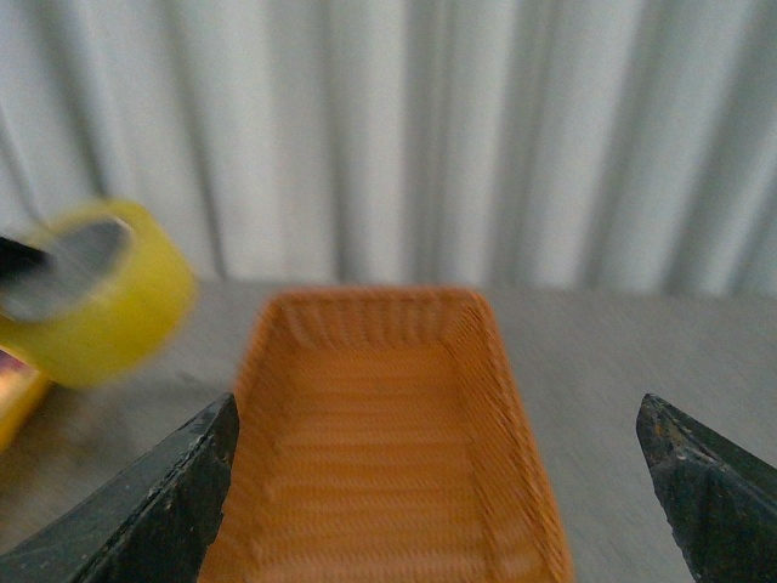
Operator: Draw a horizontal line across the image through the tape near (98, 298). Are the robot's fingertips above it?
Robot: No.
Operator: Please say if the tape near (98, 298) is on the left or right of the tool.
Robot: Left.
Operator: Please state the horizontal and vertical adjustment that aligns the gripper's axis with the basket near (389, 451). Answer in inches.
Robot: 0.3 inches to the left, 9.3 inches down.
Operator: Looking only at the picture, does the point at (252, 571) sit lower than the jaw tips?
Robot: Yes.
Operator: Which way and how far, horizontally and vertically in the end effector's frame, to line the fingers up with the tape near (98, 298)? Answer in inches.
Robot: 6.4 inches to the left, 2.3 inches down.
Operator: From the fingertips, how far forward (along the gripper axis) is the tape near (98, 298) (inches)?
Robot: 5.7 inches.
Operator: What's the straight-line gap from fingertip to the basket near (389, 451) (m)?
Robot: 0.312 metres.
